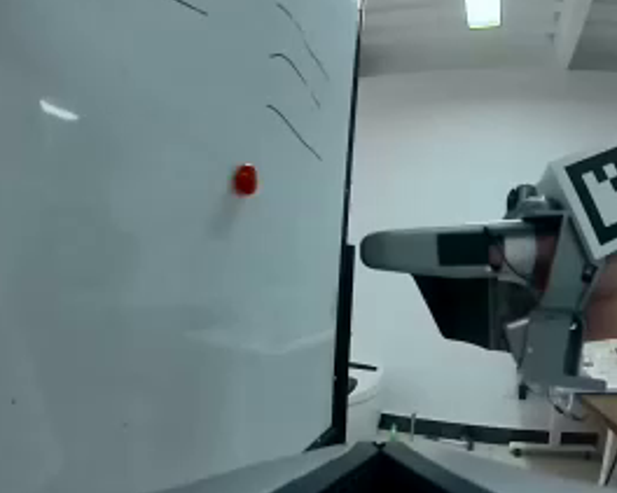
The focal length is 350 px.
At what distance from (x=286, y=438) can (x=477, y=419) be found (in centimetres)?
226.2

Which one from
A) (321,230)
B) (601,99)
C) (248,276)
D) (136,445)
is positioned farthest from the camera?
(601,99)

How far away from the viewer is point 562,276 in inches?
6.74

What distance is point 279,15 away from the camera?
0.378 metres

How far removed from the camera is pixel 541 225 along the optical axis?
0.600 ft

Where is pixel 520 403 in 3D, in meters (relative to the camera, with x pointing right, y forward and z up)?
(1.400, 1.982, -1.066)

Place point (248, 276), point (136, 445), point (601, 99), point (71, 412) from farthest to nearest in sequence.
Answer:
point (601, 99) > point (248, 276) > point (136, 445) > point (71, 412)

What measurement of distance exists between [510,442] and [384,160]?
7.165 feet

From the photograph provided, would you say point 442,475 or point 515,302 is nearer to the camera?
point 442,475

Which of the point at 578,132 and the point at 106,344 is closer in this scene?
the point at 106,344

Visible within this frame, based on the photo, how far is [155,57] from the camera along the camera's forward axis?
0.226 metres

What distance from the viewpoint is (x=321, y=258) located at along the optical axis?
49.2cm

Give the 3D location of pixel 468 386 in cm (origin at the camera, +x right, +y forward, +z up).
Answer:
(105.5, 210.0, -94.8)

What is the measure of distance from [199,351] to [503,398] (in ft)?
7.952

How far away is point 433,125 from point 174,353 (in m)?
2.432

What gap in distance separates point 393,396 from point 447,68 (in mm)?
2383

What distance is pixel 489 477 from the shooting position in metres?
0.070

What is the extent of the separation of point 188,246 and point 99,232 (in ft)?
0.243

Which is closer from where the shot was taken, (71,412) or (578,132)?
(71,412)

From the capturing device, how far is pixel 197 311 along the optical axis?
26.7 centimetres

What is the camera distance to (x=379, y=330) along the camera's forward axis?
91.08 inches

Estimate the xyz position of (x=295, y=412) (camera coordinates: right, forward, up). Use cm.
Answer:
(-1.9, 41.0, -20.4)

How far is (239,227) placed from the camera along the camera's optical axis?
1.050 ft
